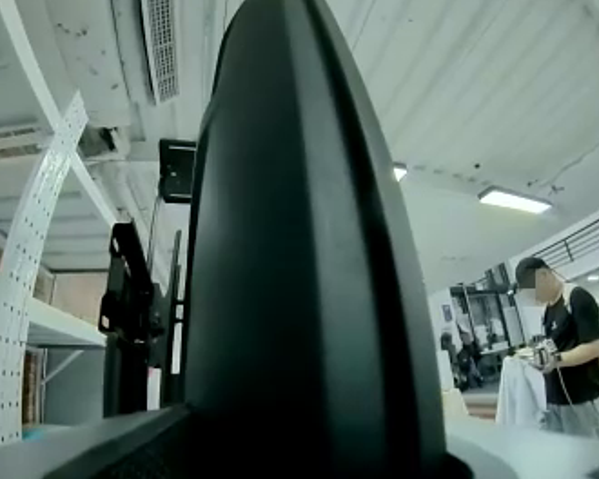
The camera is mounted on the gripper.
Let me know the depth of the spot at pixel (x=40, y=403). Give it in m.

0.93 meters.

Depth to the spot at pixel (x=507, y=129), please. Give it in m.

2.10 meters.

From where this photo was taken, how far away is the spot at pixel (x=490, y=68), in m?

1.60 meters.

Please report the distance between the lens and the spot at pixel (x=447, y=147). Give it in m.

2.28 meters.

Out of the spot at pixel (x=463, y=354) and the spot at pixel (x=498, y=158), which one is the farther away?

The spot at pixel (x=463, y=354).

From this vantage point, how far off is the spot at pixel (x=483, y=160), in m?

2.45 meters.

